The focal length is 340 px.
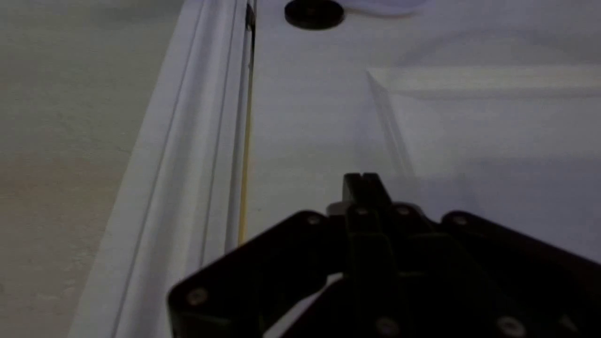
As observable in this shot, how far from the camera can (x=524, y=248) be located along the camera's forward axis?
0.10 metres

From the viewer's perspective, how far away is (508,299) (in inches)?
3.01

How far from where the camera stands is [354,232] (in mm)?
110
